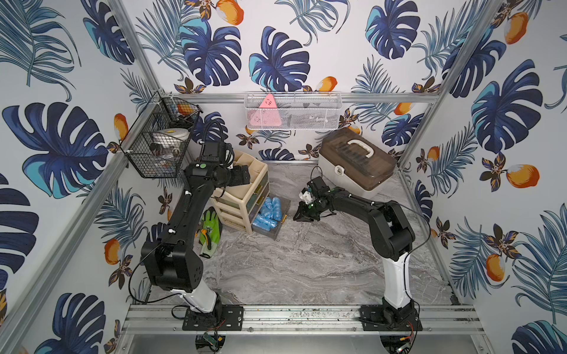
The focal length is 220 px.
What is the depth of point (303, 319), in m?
0.771
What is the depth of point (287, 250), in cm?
91.8
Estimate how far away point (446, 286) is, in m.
0.855
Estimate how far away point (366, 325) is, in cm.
74.4
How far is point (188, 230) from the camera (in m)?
0.477
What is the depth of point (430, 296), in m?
0.811
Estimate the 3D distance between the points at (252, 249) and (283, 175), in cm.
43.5
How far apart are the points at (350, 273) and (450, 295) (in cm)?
37.1
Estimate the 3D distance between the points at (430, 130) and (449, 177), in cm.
27.1
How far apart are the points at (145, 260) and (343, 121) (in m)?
0.980
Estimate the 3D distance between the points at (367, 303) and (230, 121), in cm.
97.9
